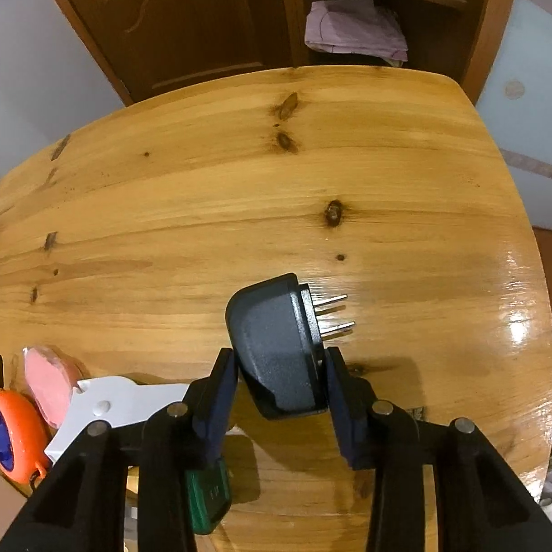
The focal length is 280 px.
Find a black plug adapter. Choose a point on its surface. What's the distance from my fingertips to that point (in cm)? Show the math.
Where the fingertips would meet: pixel (283, 360), depth ≈ 12.9 cm
Black plug adapter: pixel (272, 324), depth ≈ 10.9 cm
Ahead = object depth - fingertip depth = 10.9 - 12.9 = -2.0 cm
Right of the fingertips ≈ -0.4 cm
Down from the fingertips ≈ -2.0 cm
Distance = sqrt(ahead^2 + right^2 + down^2) = sqrt((-2.0)^2 + (-0.4)^2 + (-2.0)^2) = 2.9 cm
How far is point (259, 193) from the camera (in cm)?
15.8
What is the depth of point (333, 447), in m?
0.115
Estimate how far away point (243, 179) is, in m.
0.163
